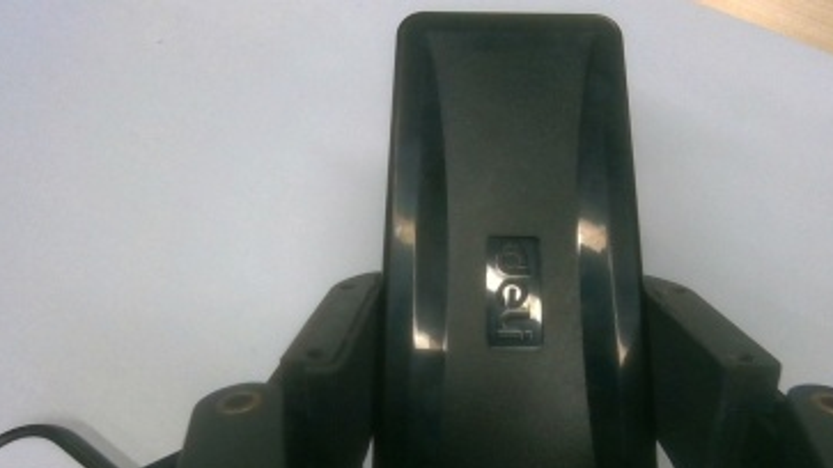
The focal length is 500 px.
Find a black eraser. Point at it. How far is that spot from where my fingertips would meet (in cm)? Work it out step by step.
Where the fingertips would meet: pixel (501, 313), depth ~ 11.2 cm
Black eraser: pixel (505, 276), depth ~ 8.4 cm
Ahead = object depth - fingertip depth = 8.4 - 11.2 = -2.8 cm
Right of the fingertips ~ -0.2 cm
Down from the fingertips ~ -0.8 cm
Straight-line distance = sqrt(ahead**2 + right**2 + down**2) = sqrt((-2.8)**2 + (-0.2)**2 + (-0.8)**2) = 2.9 cm
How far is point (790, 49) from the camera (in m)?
0.18
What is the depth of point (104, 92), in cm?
19.4
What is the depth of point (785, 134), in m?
0.17
